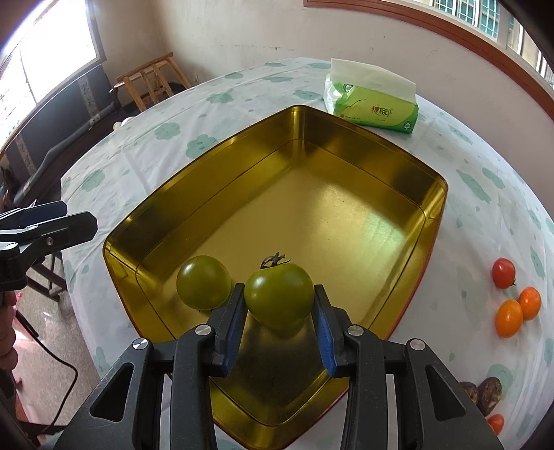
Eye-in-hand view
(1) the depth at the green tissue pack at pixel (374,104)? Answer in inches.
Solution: The depth is 8.9 in.
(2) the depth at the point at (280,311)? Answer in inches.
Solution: The depth is 3.8 in.
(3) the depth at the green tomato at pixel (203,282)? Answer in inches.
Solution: The depth is 4.9 in.
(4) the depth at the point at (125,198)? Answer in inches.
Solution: The depth is 8.2 in.
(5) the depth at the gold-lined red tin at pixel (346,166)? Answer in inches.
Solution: The depth is 8.4 in.
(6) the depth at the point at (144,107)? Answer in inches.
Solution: The depth is 34.8 in.
